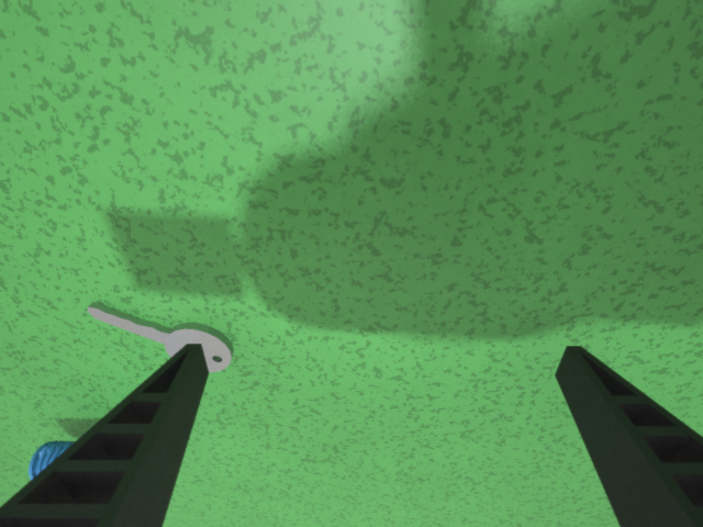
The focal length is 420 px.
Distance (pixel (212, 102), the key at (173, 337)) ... 9cm.
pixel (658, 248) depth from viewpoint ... 12cm.
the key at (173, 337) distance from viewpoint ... 16cm.
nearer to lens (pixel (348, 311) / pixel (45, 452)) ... Pixel (348, 311).
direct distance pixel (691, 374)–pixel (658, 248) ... 7cm.
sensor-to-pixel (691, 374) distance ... 16cm.
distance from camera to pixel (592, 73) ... 10cm.
